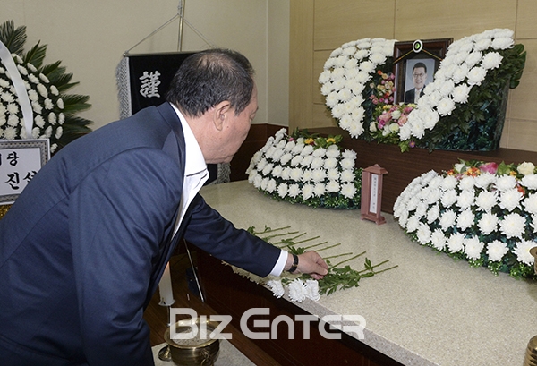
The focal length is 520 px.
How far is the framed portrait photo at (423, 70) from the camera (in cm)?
258.0
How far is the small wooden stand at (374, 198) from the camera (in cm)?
255.1
